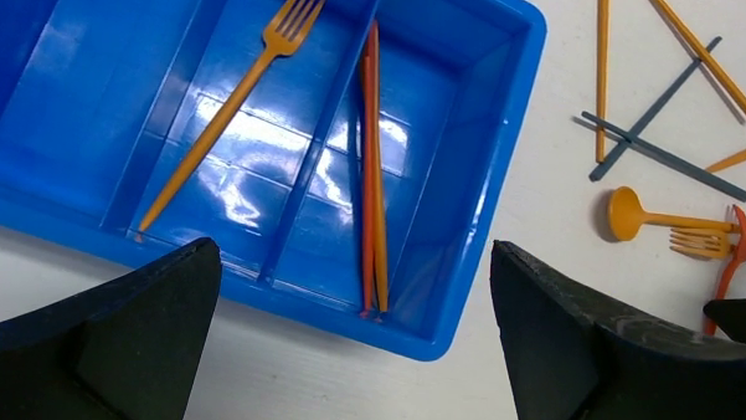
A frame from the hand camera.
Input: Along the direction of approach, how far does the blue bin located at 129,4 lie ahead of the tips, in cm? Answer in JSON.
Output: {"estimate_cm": 18.4}
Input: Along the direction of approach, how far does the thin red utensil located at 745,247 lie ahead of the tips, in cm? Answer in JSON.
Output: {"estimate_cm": 14.3}
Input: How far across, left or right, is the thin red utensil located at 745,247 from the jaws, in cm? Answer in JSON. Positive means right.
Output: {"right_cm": 31.8}
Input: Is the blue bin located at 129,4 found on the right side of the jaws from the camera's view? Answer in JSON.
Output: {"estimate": false}
